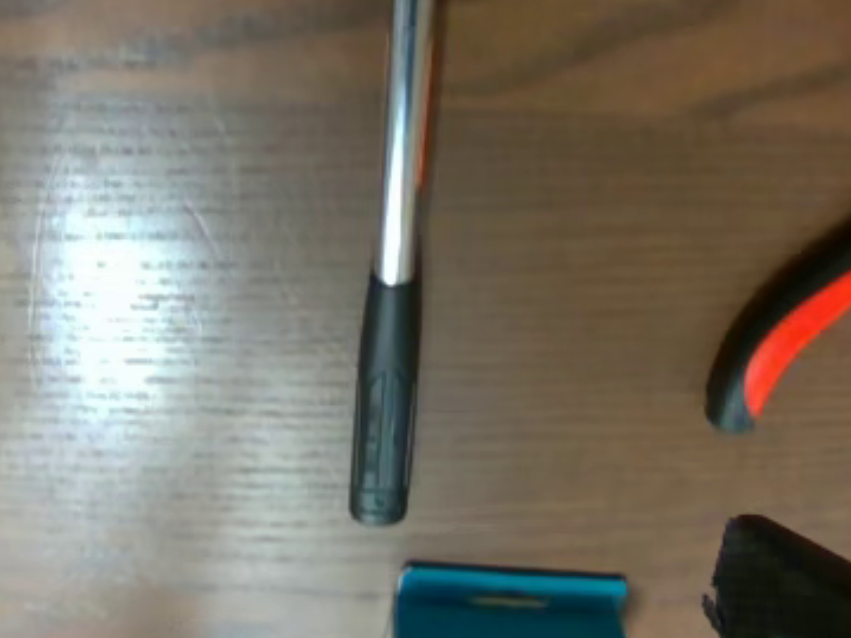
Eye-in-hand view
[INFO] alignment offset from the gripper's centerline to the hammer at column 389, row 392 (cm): right 1.3 / down 3.5
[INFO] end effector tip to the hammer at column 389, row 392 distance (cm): 10.7
